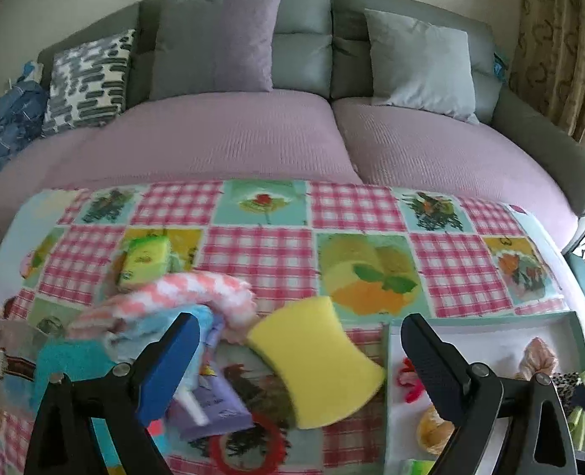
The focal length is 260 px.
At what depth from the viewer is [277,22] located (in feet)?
2.23

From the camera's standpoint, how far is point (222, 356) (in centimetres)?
19.8

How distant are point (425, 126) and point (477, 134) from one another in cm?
21.9

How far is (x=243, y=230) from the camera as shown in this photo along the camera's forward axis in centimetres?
29.8

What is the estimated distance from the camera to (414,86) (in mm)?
617

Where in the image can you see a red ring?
[245, 452]

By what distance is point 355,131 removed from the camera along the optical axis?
58.1cm

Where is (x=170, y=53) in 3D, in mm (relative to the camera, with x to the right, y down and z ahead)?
(-376, -566, 579)

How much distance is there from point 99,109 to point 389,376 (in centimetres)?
105.1

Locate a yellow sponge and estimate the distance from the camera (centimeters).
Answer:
(317, 361), 17.0 centimeters

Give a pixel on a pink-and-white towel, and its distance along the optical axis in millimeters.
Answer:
(174,298), 169 millimeters

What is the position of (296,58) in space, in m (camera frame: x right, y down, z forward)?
(0.010, -0.606, 0.724)

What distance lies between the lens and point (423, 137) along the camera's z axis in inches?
20.49

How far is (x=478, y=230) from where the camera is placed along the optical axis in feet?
1.02

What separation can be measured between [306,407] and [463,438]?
0.431 ft

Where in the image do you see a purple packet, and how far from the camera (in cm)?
(211, 407), 14.7 cm

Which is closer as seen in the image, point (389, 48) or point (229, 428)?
point (229, 428)

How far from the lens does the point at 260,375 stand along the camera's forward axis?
0.622 ft

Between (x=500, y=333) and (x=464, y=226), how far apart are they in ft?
0.56

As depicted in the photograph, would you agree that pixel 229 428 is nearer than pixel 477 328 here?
Yes

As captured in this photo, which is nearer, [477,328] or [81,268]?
[477,328]
